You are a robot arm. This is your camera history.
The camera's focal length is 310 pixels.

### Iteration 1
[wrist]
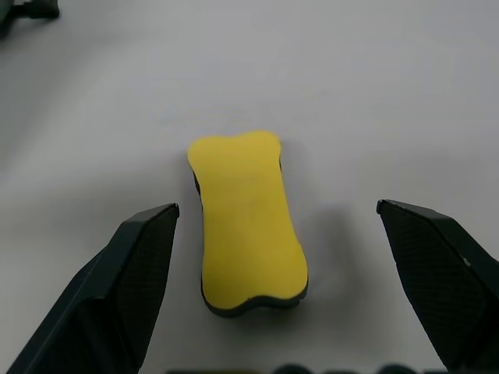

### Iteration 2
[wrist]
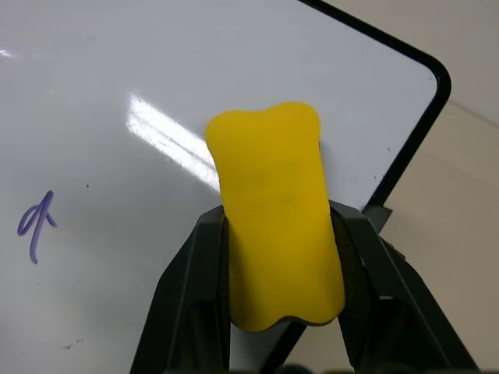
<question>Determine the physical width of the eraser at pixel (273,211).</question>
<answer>29 mm.</answer>
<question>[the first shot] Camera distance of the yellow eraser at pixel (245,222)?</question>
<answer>105 mm.</answer>
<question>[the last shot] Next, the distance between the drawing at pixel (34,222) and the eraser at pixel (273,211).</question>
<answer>95 mm.</answer>
